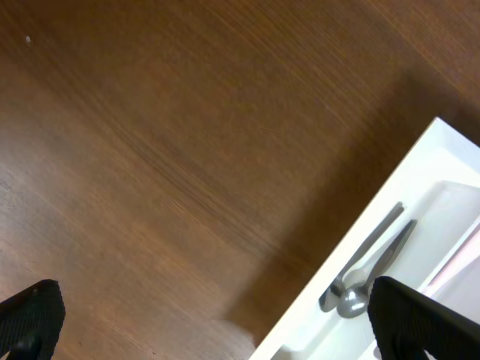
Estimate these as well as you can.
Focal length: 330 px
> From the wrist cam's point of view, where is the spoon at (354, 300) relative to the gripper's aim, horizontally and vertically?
right: 5.9 inches; down: 7.9 inches
